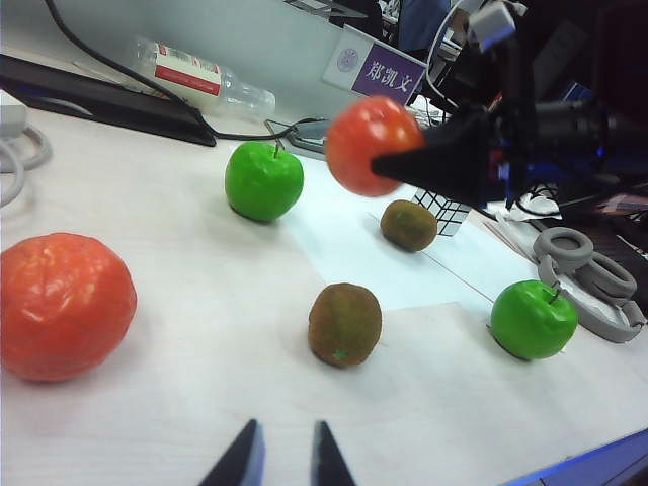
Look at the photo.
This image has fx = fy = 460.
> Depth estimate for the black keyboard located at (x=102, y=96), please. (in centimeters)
The depth is 51.7 centimeters.
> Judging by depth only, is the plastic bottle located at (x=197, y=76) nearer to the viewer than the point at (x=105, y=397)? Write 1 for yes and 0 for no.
0
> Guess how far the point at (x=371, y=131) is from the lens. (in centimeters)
It's about 33.4 centimeters away.
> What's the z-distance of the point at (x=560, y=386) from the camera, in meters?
Estimated at 0.490 meters.
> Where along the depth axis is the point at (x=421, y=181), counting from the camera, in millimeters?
Depth: 327 millimeters.
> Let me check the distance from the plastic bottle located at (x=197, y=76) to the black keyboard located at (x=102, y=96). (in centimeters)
It's about 12.3 centimeters.
